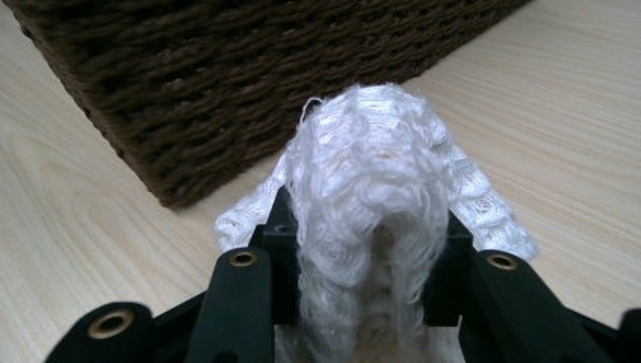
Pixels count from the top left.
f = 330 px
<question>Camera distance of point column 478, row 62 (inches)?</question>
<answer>9.9 in</answer>
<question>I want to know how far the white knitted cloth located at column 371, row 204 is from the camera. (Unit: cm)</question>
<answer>6.6 cm</answer>
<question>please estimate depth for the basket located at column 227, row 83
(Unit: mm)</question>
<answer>150 mm</answer>
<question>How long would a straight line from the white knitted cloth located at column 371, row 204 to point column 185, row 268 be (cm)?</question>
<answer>11.9 cm</answer>
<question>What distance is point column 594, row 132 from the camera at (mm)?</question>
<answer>201 mm</answer>
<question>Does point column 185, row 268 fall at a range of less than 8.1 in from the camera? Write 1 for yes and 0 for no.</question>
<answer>1</answer>
